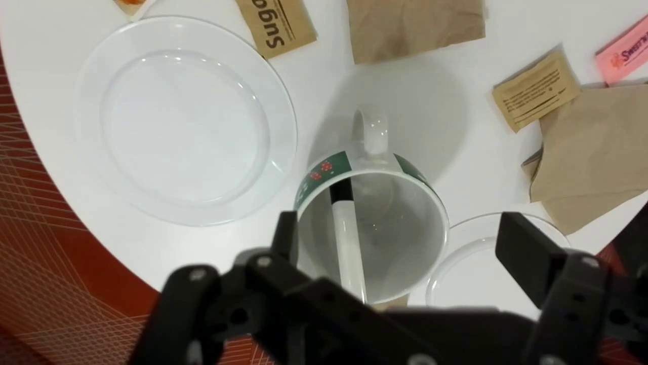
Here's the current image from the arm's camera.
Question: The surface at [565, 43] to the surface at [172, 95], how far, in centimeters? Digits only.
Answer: 33.2

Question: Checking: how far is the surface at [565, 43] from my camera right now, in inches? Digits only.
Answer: 12.3

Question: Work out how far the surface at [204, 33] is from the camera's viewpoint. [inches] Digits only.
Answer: 11.5

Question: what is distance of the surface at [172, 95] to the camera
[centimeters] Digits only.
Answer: 31.1

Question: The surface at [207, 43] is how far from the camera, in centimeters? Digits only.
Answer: 29.6

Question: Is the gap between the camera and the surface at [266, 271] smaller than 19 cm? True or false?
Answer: True

